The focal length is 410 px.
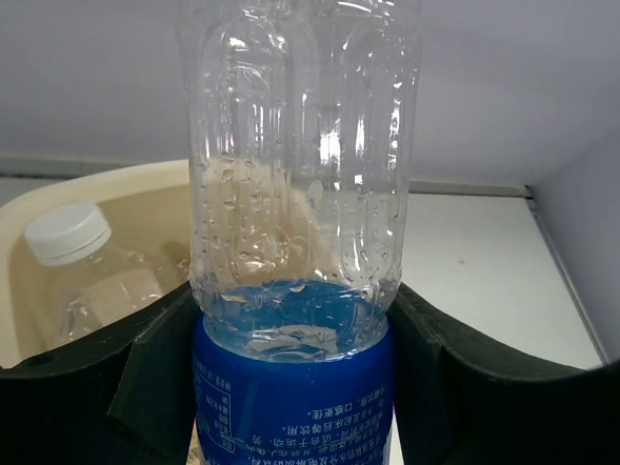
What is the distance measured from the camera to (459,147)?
0.71m

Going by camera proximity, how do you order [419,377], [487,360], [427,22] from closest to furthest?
[487,360]
[419,377]
[427,22]

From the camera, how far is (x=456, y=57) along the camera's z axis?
0.53 m

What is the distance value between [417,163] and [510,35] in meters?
0.26

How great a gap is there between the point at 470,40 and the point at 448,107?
12.0 centimetres

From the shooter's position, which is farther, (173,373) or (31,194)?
(31,194)

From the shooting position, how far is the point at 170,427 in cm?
10.2

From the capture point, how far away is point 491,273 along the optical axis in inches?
28.56

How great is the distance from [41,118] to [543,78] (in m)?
0.67

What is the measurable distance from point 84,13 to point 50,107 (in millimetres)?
137

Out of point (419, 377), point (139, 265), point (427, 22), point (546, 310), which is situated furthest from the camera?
point (546, 310)

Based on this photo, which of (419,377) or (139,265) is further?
(139,265)

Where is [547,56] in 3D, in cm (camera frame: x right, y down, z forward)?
(32.2, -23.9, 55.4)

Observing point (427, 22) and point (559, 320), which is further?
point (559, 320)

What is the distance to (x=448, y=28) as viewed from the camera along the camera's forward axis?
0.48 metres

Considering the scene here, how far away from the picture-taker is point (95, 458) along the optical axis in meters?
0.07

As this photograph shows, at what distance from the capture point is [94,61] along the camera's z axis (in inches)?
16.87

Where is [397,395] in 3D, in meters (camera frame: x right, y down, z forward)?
(0.025, 0.047, 0.118)

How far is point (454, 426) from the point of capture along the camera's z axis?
71 millimetres

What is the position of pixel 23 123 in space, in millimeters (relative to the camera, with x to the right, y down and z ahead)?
(-334, -127, 480)

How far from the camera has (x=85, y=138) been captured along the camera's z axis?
1.704ft

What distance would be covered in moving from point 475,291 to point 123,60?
23.98 inches

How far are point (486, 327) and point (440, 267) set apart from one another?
120 millimetres
